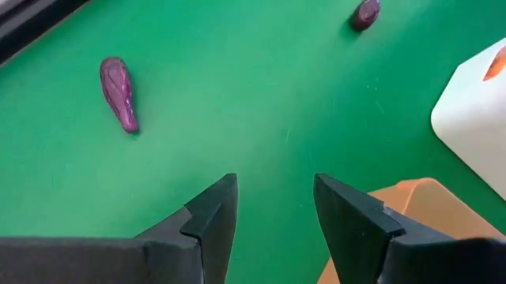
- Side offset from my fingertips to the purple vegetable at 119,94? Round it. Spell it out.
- Left: eleven centimetres.
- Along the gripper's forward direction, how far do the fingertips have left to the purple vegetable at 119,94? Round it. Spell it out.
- Ten centimetres.
